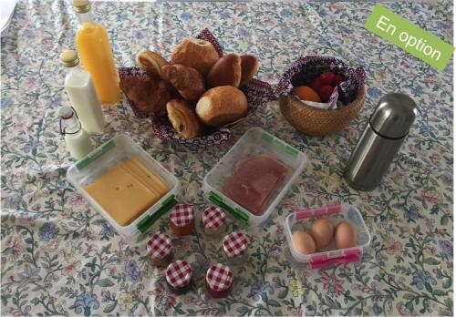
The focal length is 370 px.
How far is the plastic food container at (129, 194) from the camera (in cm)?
76.3
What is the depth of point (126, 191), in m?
0.722
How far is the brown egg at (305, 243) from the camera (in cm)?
65.8
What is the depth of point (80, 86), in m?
0.767
